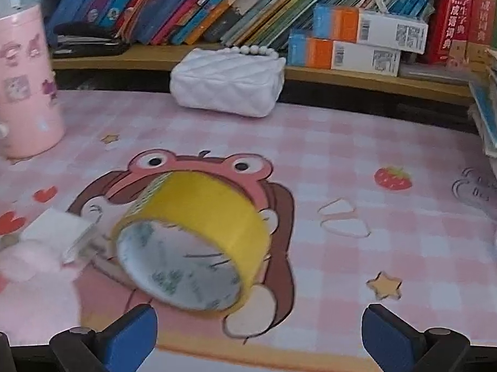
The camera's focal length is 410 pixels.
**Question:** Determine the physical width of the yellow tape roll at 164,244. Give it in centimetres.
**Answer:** 8.0 cm

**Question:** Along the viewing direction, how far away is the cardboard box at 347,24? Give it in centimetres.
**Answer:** 45.3 cm

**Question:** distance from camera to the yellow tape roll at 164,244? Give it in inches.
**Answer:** 11.1 in

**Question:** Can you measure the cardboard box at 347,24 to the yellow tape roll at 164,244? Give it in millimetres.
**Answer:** 356 mm

